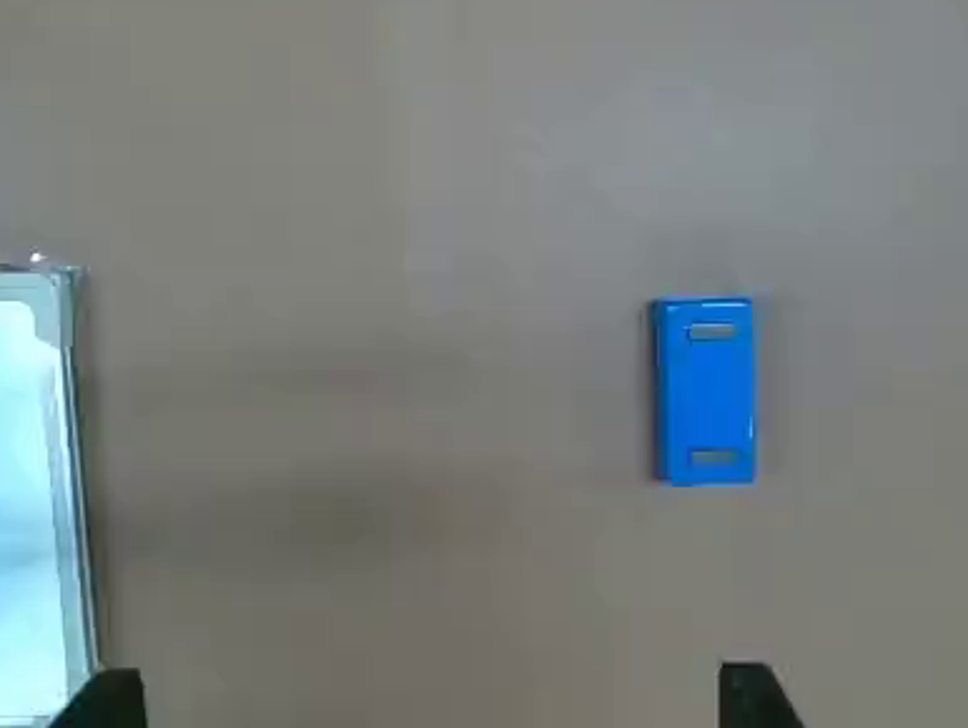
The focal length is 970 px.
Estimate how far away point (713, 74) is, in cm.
56.8
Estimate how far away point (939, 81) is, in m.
0.566
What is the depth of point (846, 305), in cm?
58.0
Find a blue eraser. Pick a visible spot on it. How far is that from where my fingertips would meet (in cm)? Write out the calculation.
Where the fingertips would meet: pixel (441, 671), depth ≈ 15.6 cm
Blue eraser: pixel (705, 337), depth ≈ 55.4 cm
Forward = object depth - fingertip depth = 55.4 - 15.6 = 39.8 cm
Right of the fingertips ≈ 12.9 cm
Down from the fingertips ≈ -5.1 cm
Straight-line distance = √(forward² + right² + down²) = √(39.8² + 12.9² + (-5.1)²) = 42.1 cm
